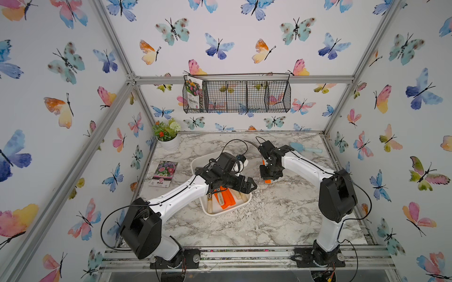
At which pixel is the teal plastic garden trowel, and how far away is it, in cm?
(300, 147), 114.9 cm
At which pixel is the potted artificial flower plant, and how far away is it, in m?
(167, 135), 1.022 m
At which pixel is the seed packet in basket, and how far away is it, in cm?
(194, 86), 88.7 cm
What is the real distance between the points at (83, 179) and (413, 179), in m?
1.24
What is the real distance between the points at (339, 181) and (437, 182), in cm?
34.3
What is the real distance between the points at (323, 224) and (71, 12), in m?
1.15
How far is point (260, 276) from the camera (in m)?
0.71
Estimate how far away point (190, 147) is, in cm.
115.9
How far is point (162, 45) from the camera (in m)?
0.84
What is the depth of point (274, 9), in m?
0.73
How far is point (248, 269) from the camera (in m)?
0.73
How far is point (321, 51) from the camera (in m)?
0.87
